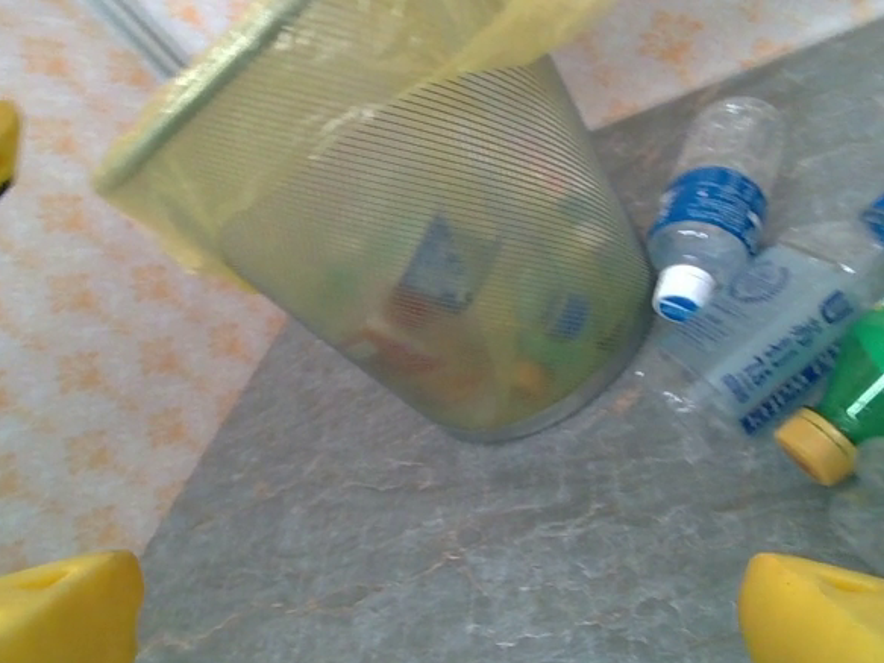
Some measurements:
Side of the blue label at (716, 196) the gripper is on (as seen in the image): left
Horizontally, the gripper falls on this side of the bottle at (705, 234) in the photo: left
